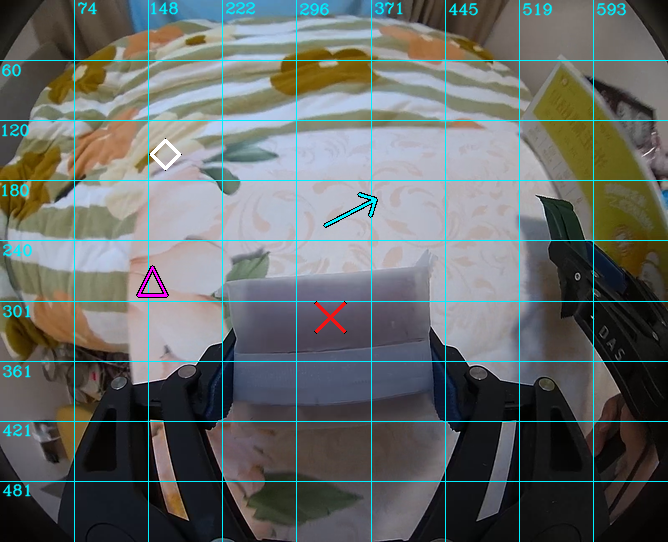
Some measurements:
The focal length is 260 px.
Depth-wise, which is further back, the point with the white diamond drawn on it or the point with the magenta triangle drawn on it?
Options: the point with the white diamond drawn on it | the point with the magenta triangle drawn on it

the point with the white diamond drawn on it

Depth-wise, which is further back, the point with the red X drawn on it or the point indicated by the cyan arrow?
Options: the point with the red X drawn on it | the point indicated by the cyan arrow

the point indicated by the cyan arrow

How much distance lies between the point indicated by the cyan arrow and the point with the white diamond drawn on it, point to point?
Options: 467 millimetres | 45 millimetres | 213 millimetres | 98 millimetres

467 millimetres

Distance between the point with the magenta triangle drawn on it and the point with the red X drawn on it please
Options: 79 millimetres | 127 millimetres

127 millimetres

